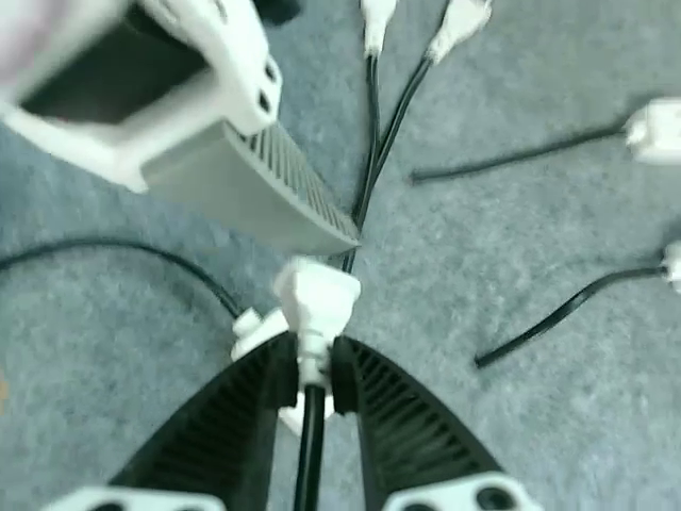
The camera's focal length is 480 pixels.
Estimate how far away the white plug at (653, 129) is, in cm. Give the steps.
Actual span ≈ 3.6 cm
Opposite edges: (653, 100), (653, 164)
Span in pixels = 164 - 100 = 64 px
Distance from the camera = focal length × actual span / span in pixels = 480 × 3.6 / 64 = 27.0 cm
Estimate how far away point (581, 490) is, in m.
0.233
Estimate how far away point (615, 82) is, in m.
0.283
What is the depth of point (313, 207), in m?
0.113
